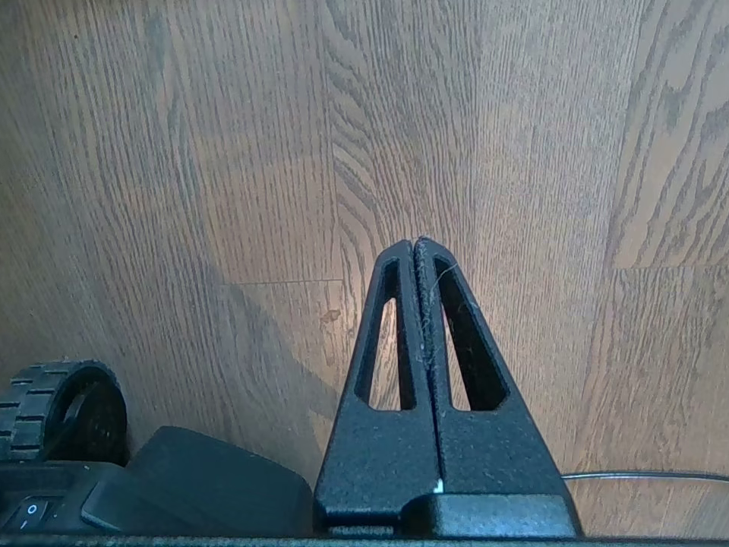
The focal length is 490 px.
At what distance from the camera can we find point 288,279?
0.48 meters

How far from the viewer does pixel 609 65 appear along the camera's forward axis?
38.8cm

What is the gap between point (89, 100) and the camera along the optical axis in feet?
1.38

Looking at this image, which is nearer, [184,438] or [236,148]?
[236,148]

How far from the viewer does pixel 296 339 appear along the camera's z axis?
506mm

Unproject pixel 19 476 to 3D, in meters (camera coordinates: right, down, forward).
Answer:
(-0.251, 0.148, 0.357)

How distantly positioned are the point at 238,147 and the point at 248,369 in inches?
9.19

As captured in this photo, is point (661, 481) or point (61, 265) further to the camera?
point (661, 481)

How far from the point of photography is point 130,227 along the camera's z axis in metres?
0.47

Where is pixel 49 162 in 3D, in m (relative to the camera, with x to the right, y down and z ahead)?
(-0.283, -0.100, 0.442)

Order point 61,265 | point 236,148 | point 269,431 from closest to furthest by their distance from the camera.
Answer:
point 236,148
point 61,265
point 269,431

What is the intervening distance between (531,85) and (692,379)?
0.35 m

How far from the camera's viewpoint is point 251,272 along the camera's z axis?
47.8 cm

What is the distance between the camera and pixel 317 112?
415 mm

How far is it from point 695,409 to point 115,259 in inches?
24.60

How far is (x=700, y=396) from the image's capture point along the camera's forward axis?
0.51 m

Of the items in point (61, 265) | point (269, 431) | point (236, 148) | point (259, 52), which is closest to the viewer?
point (259, 52)

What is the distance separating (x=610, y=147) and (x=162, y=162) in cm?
39.3

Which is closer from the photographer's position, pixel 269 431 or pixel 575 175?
pixel 575 175

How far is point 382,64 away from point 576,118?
0.17 metres

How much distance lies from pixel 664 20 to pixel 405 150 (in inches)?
8.77

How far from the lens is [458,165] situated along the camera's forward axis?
1.396 feet

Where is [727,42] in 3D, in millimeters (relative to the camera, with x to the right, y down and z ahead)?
(287, -183, 379)
